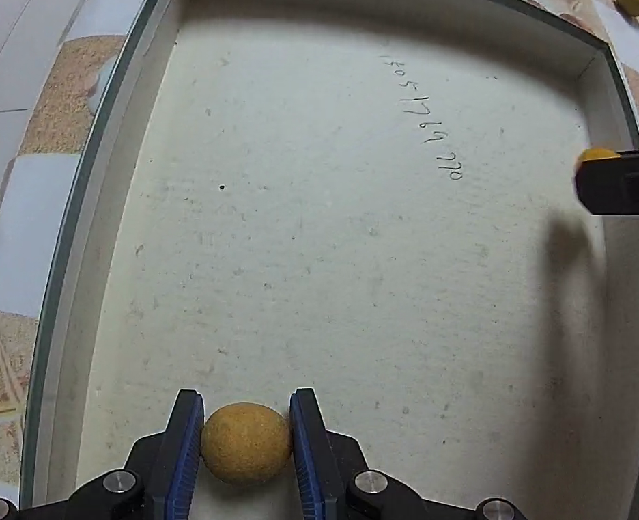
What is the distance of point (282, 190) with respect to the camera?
0.487ft

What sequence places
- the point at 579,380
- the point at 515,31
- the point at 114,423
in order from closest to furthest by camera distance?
1. the point at 114,423
2. the point at 579,380
3. the point at 515,31

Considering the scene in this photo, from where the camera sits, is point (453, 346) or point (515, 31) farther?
point (515, 31)

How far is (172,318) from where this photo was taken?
0.439ft

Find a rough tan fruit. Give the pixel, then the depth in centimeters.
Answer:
(245, 443), 10.4 centimeters

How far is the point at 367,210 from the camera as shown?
0.15 meters

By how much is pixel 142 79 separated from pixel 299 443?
13.7 cm

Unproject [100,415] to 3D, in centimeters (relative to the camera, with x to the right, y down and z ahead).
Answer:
(-7.4, 5.3, 12.3)

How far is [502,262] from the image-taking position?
15.1 cm

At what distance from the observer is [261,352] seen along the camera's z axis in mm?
134

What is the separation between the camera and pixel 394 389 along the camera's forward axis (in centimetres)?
13.5

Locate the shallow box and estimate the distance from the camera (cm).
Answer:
(134, 52), 12.9 cm

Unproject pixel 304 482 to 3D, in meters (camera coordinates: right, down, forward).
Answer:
(-0.002, 0.050, 0.087)

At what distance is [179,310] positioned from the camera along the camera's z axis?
0.14 metres

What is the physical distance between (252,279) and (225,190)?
1.35 inches

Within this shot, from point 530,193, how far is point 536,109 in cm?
4.8

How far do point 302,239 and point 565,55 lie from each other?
0.17 metres

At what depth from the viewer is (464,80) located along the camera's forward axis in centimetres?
17.2

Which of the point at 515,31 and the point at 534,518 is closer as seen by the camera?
the point at 534,518
